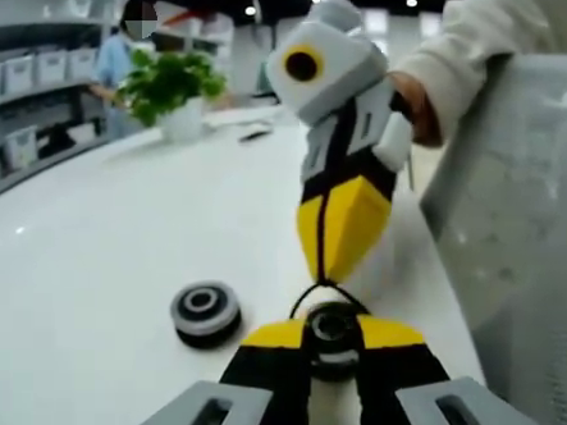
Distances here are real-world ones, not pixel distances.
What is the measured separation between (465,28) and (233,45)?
5294 mm

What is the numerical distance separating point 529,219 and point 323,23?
0.20 m

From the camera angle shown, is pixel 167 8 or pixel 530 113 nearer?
pixel 530 113

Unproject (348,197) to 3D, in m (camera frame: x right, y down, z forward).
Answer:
(0.030, -0.007, 0.123)

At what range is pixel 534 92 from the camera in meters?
0.14

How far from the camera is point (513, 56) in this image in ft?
0.54

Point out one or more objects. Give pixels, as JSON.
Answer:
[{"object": "thin black rubber ring", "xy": [323, 288]}]

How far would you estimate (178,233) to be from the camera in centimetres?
26.3

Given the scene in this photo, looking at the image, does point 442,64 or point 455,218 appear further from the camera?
point 455,218

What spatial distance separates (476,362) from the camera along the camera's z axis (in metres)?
0.10

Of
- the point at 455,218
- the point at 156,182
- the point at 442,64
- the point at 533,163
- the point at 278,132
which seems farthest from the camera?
the point at 278,132

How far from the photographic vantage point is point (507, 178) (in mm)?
173

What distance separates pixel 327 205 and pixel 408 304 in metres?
0.09

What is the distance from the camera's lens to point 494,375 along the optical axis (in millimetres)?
109

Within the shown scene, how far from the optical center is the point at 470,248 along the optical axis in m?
0.20

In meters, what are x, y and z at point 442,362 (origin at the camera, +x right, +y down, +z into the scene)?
(0.078, 0.081, 0.108)

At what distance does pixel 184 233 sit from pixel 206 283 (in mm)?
116

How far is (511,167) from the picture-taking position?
6.69 inches
